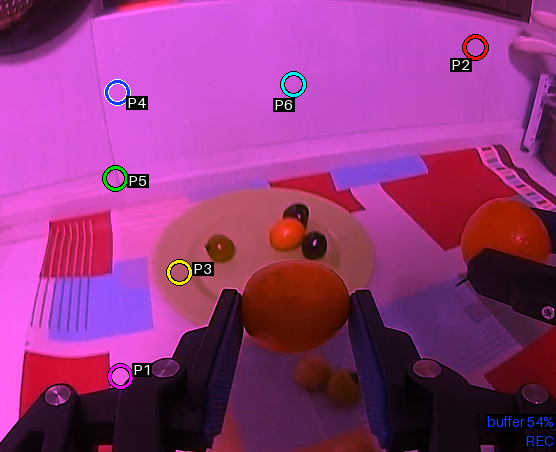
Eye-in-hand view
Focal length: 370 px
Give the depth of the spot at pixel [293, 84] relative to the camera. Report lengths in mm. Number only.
426
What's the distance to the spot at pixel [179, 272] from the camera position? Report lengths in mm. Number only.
345
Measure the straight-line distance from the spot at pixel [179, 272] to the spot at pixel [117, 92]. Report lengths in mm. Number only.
210
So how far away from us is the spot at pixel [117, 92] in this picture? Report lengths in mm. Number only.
365
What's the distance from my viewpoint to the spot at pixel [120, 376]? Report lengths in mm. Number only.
265
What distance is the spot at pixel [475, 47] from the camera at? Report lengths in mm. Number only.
466
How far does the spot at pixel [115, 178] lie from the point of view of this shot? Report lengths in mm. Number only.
424
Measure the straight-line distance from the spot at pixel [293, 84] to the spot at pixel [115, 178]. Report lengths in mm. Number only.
248
